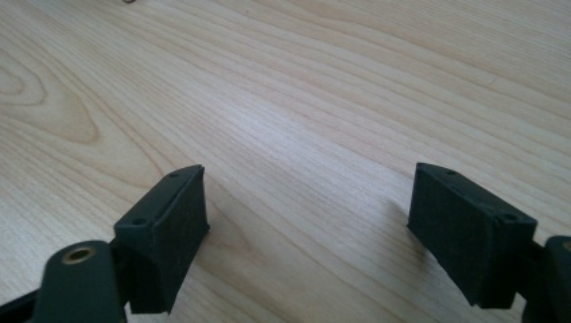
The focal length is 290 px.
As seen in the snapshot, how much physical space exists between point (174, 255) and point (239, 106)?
0.08 metres

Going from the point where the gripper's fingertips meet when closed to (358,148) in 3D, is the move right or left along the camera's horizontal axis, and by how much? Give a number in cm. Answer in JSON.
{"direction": "right", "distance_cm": 2.2}

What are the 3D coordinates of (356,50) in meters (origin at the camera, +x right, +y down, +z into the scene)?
(0.036, -0.056, 0.148)

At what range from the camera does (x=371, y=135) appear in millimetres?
124

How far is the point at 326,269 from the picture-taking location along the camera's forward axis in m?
0.10

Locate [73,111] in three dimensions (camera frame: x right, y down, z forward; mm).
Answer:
(-94, -22, 130)

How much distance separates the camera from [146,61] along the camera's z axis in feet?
0.47

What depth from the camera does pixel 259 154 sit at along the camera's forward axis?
0.12m

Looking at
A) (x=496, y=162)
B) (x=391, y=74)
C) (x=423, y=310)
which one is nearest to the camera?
(x=423, y=310)

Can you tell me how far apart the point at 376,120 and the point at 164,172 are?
3.58 inches

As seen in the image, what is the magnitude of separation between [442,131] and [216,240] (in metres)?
0.10

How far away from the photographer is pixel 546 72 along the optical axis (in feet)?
0.47

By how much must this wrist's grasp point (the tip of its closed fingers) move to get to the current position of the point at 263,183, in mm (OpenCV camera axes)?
(-17, 2, 1)

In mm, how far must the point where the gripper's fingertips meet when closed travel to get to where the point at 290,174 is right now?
8

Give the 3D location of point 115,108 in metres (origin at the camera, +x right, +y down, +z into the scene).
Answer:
(-0.076, -0.024, 0.131)

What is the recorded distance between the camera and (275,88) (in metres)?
0.14

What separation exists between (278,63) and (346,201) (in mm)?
76

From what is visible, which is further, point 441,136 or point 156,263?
point 441,136

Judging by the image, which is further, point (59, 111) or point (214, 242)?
point (59, 111)

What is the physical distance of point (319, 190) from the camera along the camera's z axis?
11.2 centimetres

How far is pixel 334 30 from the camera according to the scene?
6.12 inches

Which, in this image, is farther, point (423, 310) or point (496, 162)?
point (496, 162)

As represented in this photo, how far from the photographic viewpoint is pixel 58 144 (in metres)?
0.12

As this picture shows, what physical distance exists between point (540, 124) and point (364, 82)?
0.08 m

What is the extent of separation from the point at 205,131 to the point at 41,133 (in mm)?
70

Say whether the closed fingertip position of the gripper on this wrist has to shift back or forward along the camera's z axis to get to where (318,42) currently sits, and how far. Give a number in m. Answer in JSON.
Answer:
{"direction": "forward", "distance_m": 0.038}

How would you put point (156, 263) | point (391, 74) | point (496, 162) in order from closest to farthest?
1. point (156, 263)
2. point (496, 162)
3. point (391, 74)
